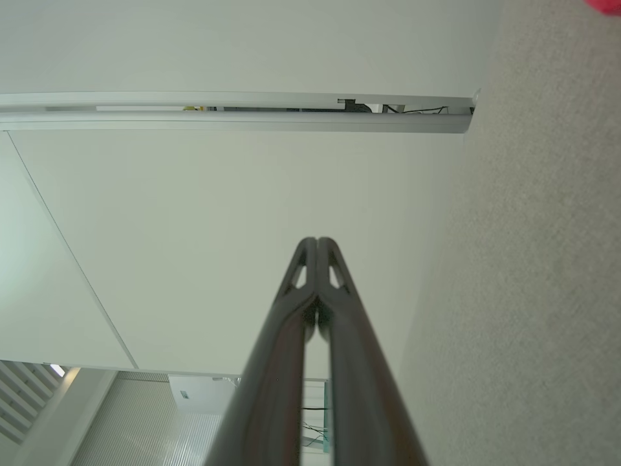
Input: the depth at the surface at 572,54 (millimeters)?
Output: 174
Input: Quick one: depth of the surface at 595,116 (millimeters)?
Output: 157
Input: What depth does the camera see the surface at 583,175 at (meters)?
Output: 0.165
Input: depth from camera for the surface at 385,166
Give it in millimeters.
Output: 688
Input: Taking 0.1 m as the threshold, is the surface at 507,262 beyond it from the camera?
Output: yes
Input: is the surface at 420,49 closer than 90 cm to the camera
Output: yes
